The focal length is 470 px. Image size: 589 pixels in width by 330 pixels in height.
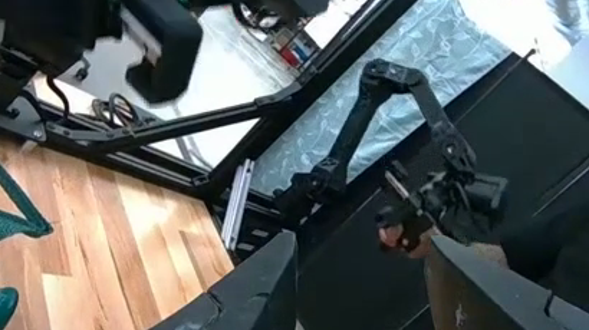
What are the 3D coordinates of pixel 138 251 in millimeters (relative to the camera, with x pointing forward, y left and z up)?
(595, 196, -110)

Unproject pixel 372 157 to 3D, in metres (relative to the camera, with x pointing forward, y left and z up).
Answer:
(2.243, -0.382, 0.037)

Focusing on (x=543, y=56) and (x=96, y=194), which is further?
(x=543, y=56)

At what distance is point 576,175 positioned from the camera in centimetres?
178.1

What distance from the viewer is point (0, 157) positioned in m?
0.533

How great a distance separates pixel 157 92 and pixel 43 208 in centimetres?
32.7

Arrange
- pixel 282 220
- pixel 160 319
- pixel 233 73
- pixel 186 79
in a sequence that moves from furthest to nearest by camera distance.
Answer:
1. pixel 233 73
2. pixel 282 220
3. pixel 160 319
4. pixel 186 79

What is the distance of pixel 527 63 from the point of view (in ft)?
6.593

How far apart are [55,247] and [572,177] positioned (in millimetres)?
1877

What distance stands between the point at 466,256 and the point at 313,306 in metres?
2.416

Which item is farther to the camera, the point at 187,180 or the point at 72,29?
the point at 187,180

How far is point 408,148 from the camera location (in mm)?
2195

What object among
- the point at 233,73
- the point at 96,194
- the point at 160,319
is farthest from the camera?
the point at 233,73

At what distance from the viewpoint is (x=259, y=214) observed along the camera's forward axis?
93.5 cm

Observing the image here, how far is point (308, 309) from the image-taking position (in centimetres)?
240.2

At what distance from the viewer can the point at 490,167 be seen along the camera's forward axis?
1957 millimetres

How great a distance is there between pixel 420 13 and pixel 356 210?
106.0 centimetres

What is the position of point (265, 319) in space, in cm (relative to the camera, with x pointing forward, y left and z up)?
(7.0, 0.4, -2.3)

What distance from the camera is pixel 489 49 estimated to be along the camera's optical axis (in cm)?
211.4

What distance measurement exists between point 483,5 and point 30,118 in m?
3.748

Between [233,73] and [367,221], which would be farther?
[233,73]

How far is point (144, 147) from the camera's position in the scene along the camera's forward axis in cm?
73.7

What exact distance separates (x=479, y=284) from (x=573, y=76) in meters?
3.845
